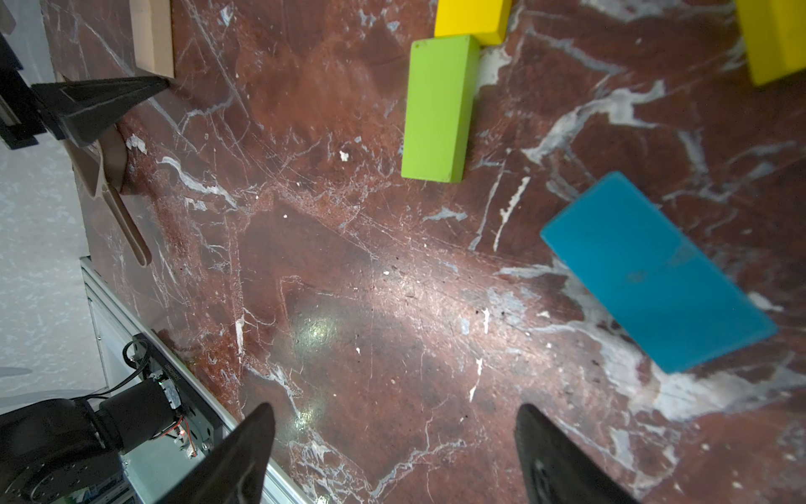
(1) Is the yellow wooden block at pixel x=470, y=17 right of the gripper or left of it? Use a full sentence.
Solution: The lateral correction needed for the yellow wooden block at pixel x=470, y=17 is to the right.
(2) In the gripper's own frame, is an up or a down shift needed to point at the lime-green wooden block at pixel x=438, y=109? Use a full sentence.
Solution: For pointing at the lime-green wooden block at pixel x=438, y=109, the required vertical shift in the end effector's frame is up.
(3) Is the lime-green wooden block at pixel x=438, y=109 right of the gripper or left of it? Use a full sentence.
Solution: The lateral correction needed for the lime-green wooden block at pixel x=438, y=109 is to the right.
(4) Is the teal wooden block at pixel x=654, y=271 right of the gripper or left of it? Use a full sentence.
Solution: The lateral correction needed for the teal wooden block at pixel x=654, y=271 is to the right.
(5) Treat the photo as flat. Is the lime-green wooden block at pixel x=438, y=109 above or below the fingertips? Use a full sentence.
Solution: In the photo, the lime-green wooden block at pixel x=438, y=109 is above the fingertips.
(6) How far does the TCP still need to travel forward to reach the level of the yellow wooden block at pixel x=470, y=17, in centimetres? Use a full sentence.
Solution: Looking down the gripper's axis, the fingertips are behind the yellow wooden block at pixel x=470, y=17 by 6.5cm.
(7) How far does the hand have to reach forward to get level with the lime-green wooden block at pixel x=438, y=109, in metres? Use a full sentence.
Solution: Along the tool axis, the lime-green wooden block at pixel x=438, y=109 sits beyond the tool tip by 0.066m.
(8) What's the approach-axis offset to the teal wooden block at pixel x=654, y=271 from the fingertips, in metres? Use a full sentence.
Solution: The approach-axis offset between the TCP and the teal wooden block at pixel x=654, y=271 is 0.018m.
